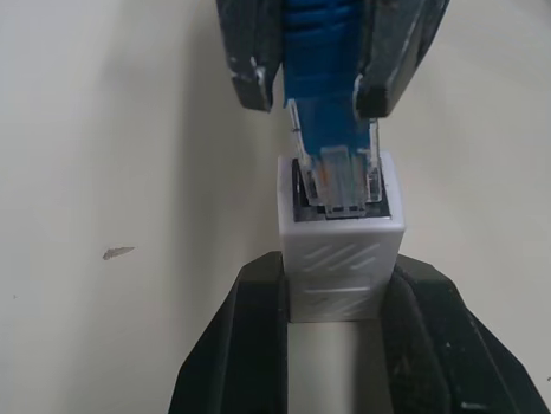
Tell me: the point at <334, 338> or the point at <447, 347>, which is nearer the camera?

the point at <447, 347>

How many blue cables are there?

One.

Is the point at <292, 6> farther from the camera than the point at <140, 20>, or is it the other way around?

the point at <140, 20>

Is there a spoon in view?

No, there is no spoon in view.

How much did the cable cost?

Can't tell from the photo.

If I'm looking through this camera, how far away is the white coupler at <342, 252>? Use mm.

approx. 77 millimeters

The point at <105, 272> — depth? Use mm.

approx. 103 millimeters

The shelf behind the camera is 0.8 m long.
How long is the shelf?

0.8 m.

